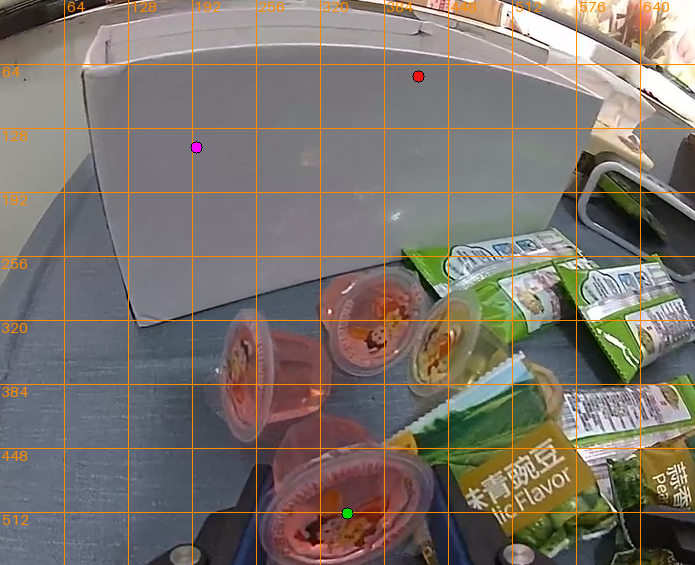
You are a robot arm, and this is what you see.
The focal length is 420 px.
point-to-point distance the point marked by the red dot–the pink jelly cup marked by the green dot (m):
0.163
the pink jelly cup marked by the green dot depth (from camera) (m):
0.085
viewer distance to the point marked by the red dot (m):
0.161
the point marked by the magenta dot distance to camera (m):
0.139
